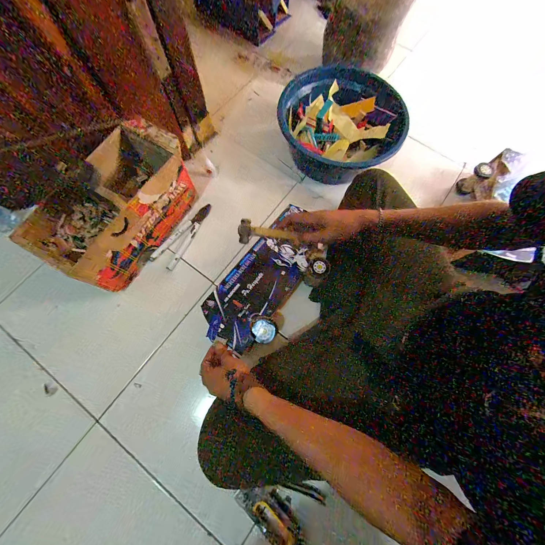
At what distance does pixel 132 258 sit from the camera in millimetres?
559

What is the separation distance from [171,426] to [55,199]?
568 mm

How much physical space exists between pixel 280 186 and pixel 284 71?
44.0cm

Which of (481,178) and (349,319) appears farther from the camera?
(481,178)

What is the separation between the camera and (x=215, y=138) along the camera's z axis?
739 mm

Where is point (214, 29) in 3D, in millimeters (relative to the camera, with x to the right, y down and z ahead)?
(-201, -842, 823)

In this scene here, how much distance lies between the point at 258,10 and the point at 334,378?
3.586 feet

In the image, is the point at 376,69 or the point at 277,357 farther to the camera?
the point at 376,69

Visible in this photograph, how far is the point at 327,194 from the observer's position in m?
0.72

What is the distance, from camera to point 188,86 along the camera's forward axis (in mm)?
578

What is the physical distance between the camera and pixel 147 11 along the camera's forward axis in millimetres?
430

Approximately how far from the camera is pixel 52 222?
0.51 meters

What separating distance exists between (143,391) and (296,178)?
0.68 meters

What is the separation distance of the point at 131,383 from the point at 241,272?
0.36m

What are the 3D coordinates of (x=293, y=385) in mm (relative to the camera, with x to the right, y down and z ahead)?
(41, 221, 463)

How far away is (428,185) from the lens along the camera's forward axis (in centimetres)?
75.9

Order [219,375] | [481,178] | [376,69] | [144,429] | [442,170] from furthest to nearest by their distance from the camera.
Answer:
[376,69]
[442,170]
[481,178]
[144,429]
[219,375]

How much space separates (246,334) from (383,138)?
631mm

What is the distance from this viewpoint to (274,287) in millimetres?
510

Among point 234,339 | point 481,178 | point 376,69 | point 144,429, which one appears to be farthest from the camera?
point 376,69

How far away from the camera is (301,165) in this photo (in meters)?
0.68

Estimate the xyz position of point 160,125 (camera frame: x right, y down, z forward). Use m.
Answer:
(-0.263, -0.344, 0.556)
